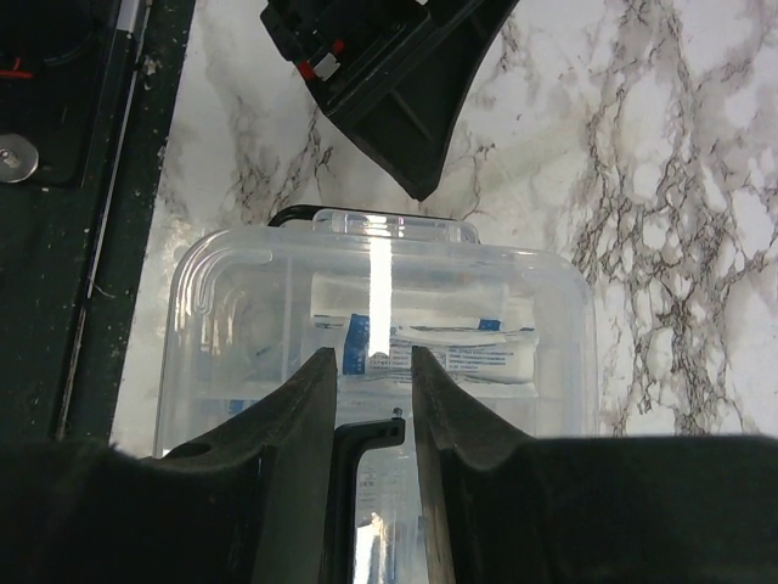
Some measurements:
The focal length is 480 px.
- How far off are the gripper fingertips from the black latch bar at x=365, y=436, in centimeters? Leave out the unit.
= 3.4
